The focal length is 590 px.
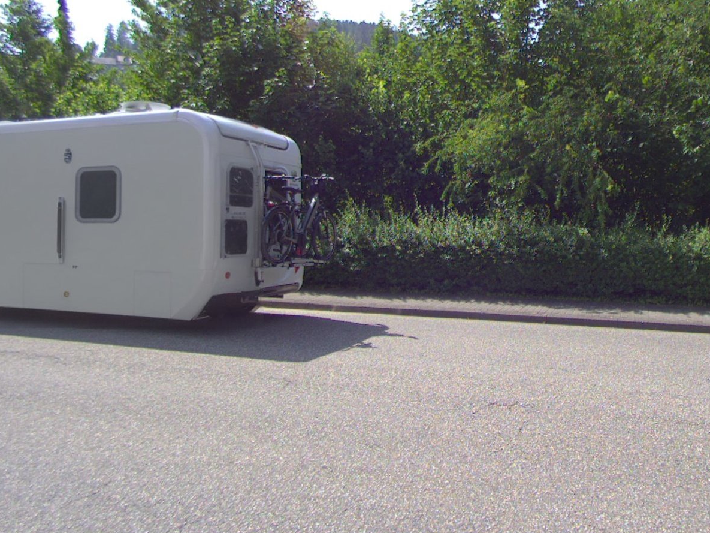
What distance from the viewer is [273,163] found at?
7.76 m

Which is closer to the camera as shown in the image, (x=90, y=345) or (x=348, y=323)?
(x=90, y=345)

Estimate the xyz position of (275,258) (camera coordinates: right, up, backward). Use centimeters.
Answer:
(-100, 11, -774)

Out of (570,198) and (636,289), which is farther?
(570,198)

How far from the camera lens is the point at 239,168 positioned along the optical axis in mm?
7197

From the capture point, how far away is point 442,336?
23.6ft

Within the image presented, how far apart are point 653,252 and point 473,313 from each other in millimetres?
3126

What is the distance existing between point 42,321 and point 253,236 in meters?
3.49

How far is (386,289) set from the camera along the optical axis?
35.4ft

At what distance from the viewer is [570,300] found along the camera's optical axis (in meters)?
9.18

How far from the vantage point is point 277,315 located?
8874 mm

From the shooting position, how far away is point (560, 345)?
653cm

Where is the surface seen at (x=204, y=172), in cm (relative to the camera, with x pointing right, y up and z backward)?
(-184, 112, -757)

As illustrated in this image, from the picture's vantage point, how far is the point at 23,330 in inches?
315

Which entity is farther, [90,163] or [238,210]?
[90,163]

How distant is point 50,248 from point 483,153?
7.28 m

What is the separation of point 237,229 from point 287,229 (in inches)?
33.6

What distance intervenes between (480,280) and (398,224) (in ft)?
6.11

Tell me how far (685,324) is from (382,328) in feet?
13.6

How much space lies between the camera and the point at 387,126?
13.2 m

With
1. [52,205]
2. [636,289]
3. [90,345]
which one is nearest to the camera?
[90,345]

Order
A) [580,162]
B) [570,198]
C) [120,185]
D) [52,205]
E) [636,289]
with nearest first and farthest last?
[120,185] → [52,205] → [636,289] → [580,162] → [570,198]

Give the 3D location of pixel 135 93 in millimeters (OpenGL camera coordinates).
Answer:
(-5747, 4409, -16375)
